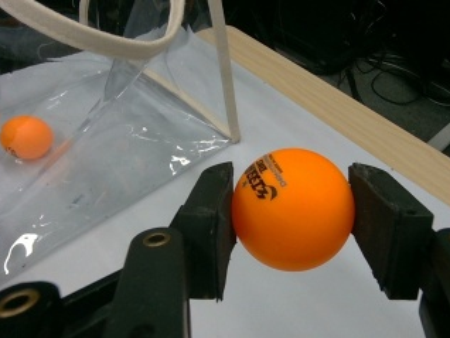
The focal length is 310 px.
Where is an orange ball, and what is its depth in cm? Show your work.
Pixel: (26, 133)
Edges: (19, 157), (33, 116)
Span in pixels = √((33 − 19)² + (157 − 116)²) = 43 px
Actual span ≈ 4.0 cm
Depth = focal length × actual span ÷ span in pixels = 310 × 4.0 ÷ 43 = 28.8 cm
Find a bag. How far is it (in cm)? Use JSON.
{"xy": [104, 161], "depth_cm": 29.9}
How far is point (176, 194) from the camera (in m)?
0.283
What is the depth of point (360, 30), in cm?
163.3
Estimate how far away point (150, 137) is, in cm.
32.7
